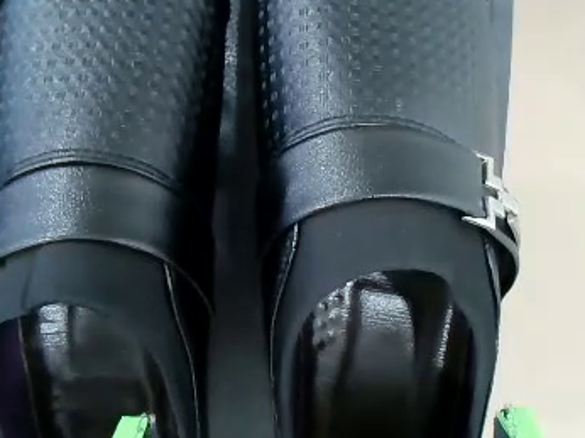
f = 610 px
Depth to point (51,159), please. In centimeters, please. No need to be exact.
16
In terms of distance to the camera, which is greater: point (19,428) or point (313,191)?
point (19,428)
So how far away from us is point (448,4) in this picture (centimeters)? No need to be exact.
16
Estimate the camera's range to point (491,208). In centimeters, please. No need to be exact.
14
